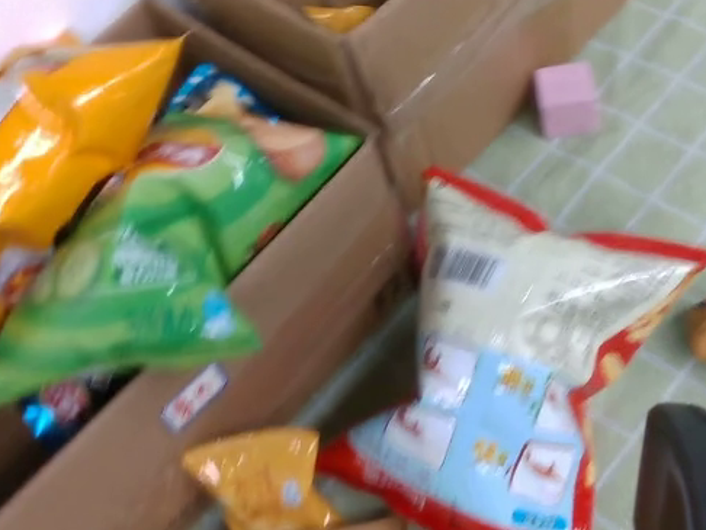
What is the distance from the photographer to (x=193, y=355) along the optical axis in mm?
384

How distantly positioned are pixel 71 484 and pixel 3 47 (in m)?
0.263

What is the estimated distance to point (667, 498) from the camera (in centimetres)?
10.0

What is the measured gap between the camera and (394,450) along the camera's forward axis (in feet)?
1.450

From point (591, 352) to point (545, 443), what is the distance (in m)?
0.054

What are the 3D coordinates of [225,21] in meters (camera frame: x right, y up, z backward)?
(-0.079, 0.153, -0.547)

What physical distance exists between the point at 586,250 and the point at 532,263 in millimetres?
30

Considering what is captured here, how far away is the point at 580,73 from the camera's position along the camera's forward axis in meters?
0.650

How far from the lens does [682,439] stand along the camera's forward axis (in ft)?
0.323

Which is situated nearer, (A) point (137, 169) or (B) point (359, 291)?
(A) point (137, 169)

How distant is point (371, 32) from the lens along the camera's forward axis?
1.483 feet

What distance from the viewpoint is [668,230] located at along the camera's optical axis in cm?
61.6

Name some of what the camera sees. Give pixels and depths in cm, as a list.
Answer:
- chip bag (516, 365): 43.6 cm

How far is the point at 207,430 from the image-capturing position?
0.466 meters

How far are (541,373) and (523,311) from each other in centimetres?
3.2

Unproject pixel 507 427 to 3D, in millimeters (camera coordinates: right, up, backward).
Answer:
(76, -80, -434)
